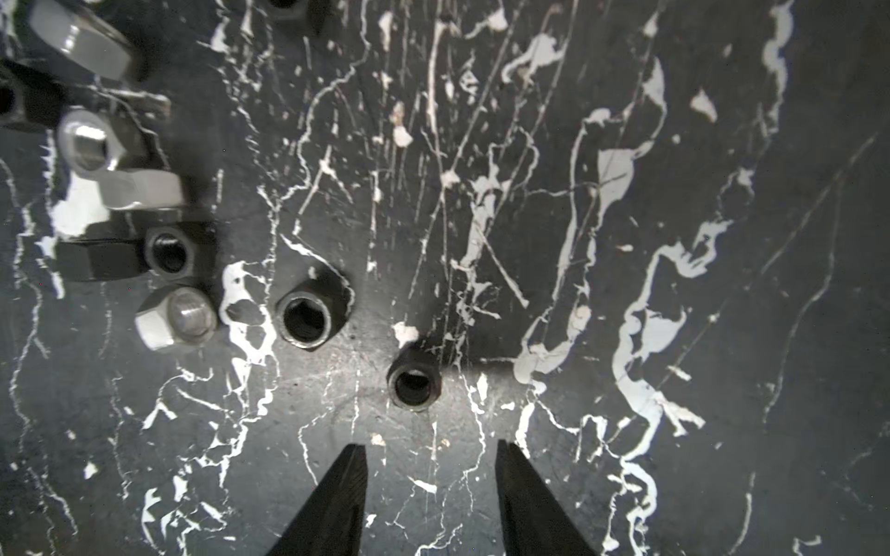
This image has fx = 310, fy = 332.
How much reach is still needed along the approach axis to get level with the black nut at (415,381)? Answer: Around 1.5 inches
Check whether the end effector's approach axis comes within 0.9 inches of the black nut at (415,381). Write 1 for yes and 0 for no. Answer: 1
